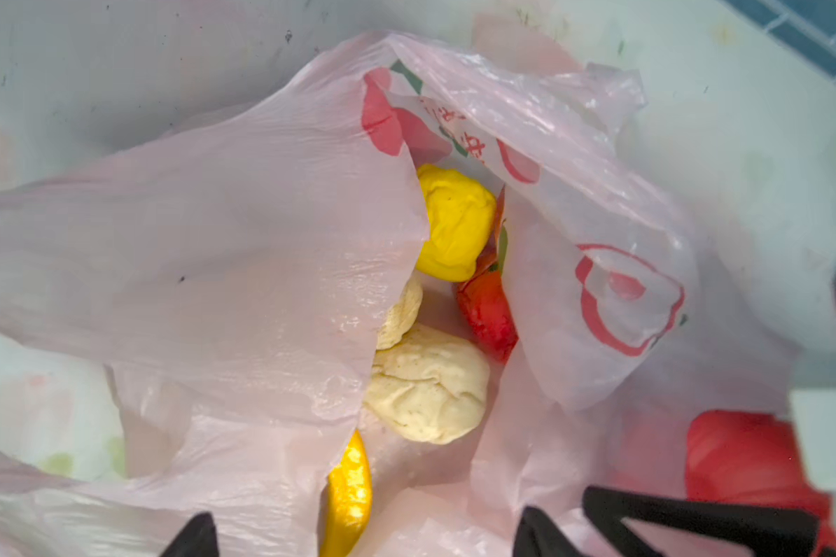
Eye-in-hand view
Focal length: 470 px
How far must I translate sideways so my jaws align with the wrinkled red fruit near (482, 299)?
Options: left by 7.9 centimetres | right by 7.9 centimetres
right by 7.9 centimetres
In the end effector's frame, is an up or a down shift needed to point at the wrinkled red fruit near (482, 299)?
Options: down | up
down
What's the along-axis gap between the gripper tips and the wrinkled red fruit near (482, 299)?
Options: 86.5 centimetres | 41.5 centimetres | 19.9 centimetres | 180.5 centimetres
19.9 centimetres
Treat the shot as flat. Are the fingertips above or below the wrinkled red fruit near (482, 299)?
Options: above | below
below
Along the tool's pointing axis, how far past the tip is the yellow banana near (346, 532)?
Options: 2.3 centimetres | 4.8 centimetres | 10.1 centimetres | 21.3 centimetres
10.1 centimetres
